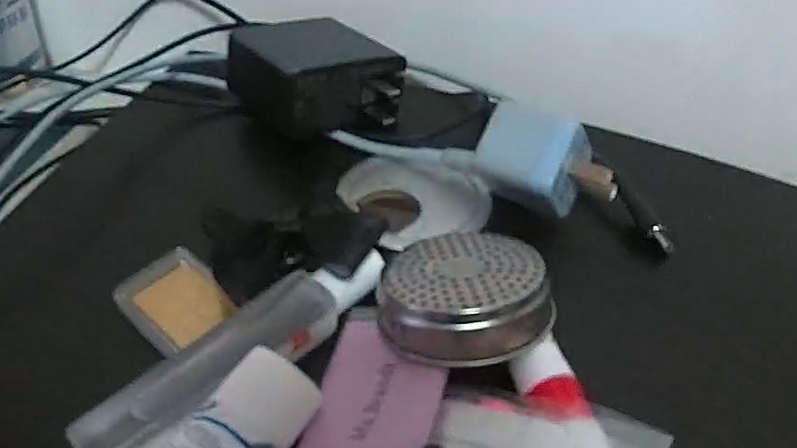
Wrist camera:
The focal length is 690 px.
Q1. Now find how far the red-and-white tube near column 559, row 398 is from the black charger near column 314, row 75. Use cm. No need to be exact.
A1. 16 centimeters

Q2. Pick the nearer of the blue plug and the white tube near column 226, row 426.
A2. the white tube

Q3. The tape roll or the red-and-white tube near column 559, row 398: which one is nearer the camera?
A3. the red-and-white tube

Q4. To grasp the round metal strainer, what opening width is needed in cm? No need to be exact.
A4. 5 centimeters

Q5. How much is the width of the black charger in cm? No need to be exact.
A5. 8 centimeters

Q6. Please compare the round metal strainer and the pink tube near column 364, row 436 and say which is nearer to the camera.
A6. the pink tube

